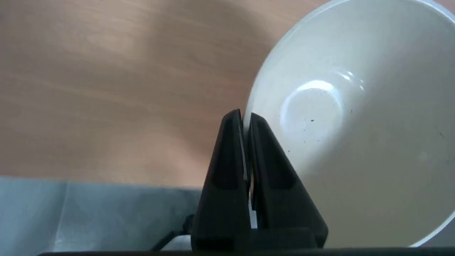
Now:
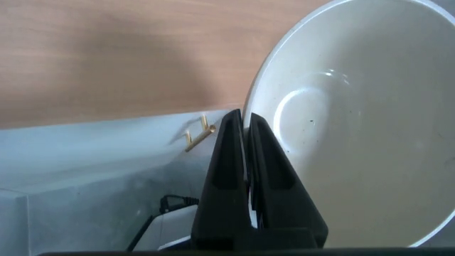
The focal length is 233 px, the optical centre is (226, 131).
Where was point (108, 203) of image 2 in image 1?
[137, 202]
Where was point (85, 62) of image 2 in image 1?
[152, 106]
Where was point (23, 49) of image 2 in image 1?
[91, 83]
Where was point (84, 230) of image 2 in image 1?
[109, 221]
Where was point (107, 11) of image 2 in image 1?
[192, 50]
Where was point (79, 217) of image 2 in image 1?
[108, 208]
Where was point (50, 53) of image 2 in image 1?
[117, 91]
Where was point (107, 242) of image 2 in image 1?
[125, 241]
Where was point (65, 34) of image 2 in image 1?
[139, 71]
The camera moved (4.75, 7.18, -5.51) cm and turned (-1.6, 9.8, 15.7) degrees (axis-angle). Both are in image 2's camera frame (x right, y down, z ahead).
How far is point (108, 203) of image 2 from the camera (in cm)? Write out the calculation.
Same point in image 1: (137, 202)
Lens distortion: small
Corrected for the turn = (137, 202) rotated by (1.6, -9.8, -15.7) degrees = (114, 229)
Shift in y = 229 − 203 = 26 px
Pixels from centre = 229 − 131 = 98 px
Depth = (focal length × move down − pixels from centre × move ahead) / shift = (233 × 7.18 − 98 × (-5.51)) / 26 = (1672.94 − (-539.98)) / 26 = 2212.92 / 26 = 85.1 cm
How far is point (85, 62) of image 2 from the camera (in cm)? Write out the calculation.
Same point in image 1: (152, 106)
Lens distortion: small
Corrected for the turn = (152, 106) rotated by (1.6, -9.8, -15.7) degrees = (100, 126)
Shift in y = 126 − 62 = 64 px
Pixels from centre = 126 − 131 = -5 px
Depth = (focal length × move down − pixels from centre × move ahead) / shift = (233 × 7.18 − (-5) × (-5.51)) / 64 = (1672.94 − 27.55) / 64 = 1645.39 / 64 = 25.7 cm
